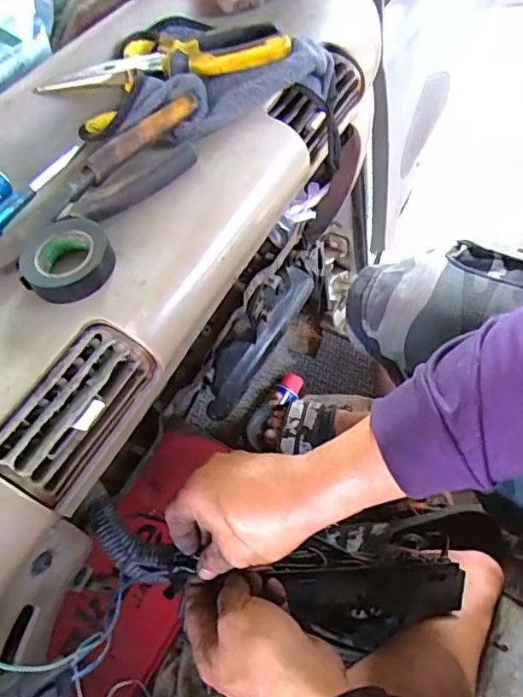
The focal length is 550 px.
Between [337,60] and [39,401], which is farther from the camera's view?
[337,60]

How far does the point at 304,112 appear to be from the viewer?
44.5 cm

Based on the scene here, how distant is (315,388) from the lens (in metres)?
0.954

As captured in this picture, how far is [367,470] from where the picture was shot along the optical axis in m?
0.352

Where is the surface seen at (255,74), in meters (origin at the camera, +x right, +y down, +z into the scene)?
(-0.004, -0.210, 0.420)

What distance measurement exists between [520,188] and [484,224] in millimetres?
167

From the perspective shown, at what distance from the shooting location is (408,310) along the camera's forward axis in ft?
1.381

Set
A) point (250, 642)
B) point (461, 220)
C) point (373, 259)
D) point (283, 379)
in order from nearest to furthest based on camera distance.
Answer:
point (250, 642) → point (283, 379) → point (373, 259) → point (461, 220)

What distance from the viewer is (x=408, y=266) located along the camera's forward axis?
44.0cm

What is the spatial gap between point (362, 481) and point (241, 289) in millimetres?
284

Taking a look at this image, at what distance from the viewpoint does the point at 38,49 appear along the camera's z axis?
0.491m

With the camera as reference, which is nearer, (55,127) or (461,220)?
(55,127)

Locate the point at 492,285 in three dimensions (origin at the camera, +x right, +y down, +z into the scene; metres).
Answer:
(0.171, -0.046, 0.404)

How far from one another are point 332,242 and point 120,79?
0.641 metres

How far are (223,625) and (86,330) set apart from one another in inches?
8.74

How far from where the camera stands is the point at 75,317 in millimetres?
336

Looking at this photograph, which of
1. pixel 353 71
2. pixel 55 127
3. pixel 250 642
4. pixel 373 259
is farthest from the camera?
pixel 373 259

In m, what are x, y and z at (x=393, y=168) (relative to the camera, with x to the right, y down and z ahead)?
(0.240, -0.327, 0.994)

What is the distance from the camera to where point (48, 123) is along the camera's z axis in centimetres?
41.7

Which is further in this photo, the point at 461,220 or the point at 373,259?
the point at 461,220

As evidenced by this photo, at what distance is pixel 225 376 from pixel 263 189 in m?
0.352

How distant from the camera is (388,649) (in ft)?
1.603

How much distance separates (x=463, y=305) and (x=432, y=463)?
0.131 metres
